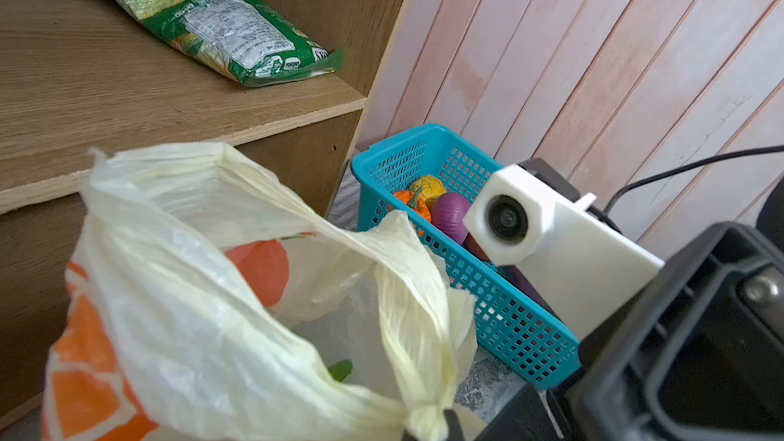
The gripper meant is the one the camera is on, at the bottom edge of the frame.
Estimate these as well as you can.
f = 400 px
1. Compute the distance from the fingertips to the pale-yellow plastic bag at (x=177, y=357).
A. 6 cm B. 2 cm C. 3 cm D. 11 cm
A.
